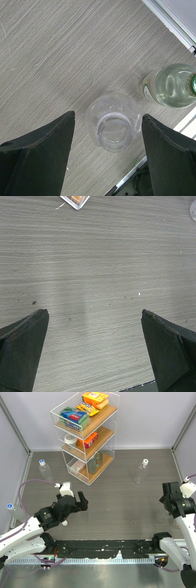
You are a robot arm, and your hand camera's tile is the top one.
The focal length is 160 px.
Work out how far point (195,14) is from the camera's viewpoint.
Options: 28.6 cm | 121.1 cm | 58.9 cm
28.6 cm
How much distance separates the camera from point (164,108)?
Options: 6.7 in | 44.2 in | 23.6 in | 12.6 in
12.6 in
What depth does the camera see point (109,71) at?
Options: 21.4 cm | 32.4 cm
32.4 cm
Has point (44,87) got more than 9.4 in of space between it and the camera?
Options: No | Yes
Yes
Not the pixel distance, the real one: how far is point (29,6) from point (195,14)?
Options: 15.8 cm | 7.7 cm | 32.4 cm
32.4 cm
